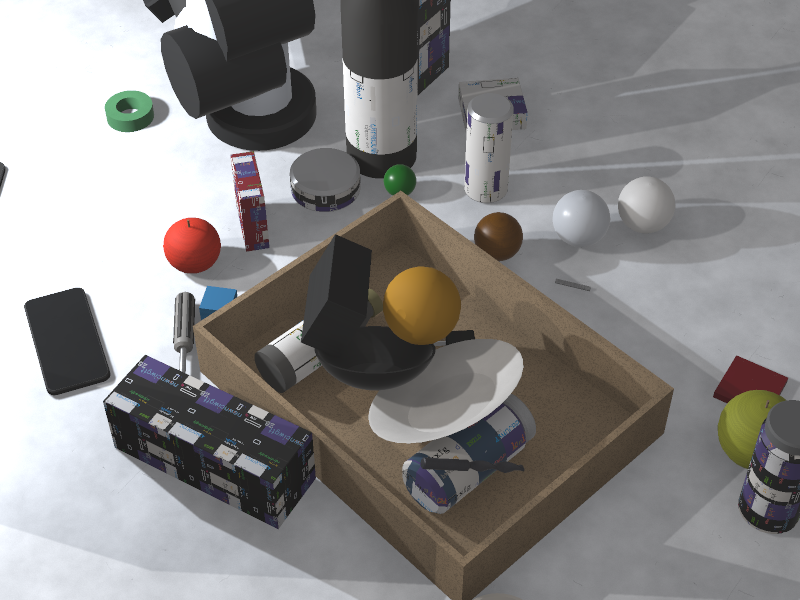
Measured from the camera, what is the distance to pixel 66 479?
142.7 centimetres

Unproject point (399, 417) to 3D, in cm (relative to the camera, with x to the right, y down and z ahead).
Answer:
(-0.1, 12.0, 143.6)

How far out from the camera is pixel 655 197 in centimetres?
161.5

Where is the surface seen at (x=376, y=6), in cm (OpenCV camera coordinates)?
(-2.6, -32.5, 155.0)

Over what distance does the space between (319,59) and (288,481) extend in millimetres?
727

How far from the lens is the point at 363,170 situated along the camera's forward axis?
67.96 inches

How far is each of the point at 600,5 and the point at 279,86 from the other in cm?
51.4

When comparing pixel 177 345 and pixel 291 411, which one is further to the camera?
pixel 177 345

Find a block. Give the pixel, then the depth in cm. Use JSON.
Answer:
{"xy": [337, 296], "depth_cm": 141.0}

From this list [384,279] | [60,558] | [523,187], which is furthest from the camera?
[523,187]

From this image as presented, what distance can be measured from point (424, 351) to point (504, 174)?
11.78 inches

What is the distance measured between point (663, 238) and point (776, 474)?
0.42m

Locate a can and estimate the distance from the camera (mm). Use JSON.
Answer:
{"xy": [488, 147], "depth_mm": 1627}

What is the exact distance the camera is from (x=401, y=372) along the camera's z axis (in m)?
1.40

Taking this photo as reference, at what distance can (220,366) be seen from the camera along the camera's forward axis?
1467 millimetres

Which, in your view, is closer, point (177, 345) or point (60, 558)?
point (60, 558)

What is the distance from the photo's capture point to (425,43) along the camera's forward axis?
5.867ft

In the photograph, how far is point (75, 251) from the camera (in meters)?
1.65

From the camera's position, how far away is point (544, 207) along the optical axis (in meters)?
1.69
